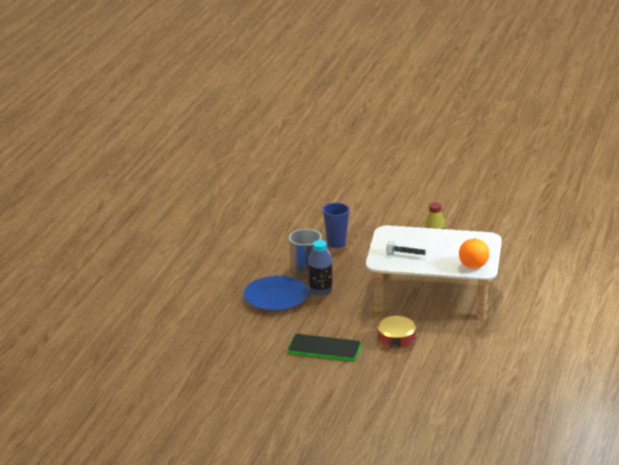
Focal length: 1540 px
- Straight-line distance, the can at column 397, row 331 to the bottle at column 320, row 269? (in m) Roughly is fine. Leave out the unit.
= 0.3
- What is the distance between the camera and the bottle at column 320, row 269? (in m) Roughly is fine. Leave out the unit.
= 3.6
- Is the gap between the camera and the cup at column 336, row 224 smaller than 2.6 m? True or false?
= false
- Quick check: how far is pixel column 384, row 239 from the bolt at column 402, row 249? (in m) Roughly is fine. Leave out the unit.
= 0.1
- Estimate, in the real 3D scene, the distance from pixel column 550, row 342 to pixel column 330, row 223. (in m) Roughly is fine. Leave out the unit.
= 0.7
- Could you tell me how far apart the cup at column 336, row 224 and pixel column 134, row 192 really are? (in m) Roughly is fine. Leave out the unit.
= 0.6
